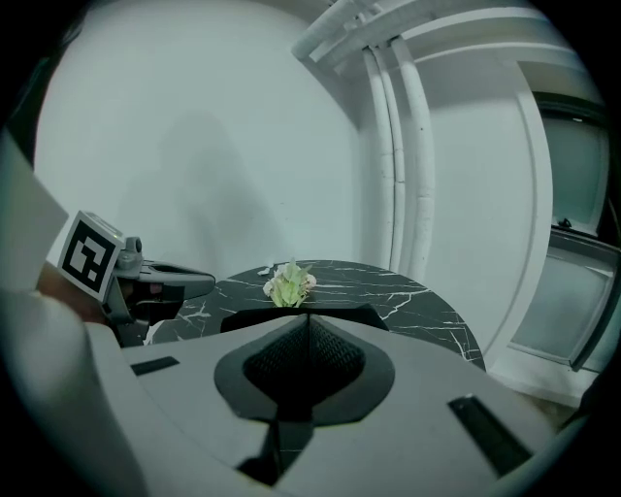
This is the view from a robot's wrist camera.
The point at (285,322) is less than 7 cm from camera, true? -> No.
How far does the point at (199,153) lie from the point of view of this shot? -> The camera is 43.2 cm from the point at (199,153).
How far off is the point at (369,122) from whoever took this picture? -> It's about 78.9 cm away.
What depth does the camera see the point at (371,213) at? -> The point at (371,213) sits about 92.8 cm away.
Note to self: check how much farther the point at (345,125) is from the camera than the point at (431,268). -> Approximately 22.9 cm.
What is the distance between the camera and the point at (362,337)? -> Its depth is about 7.5 cm.
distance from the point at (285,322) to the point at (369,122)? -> Just about 120.5 cm.
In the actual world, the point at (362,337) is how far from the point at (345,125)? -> Close to 115.6 cm.
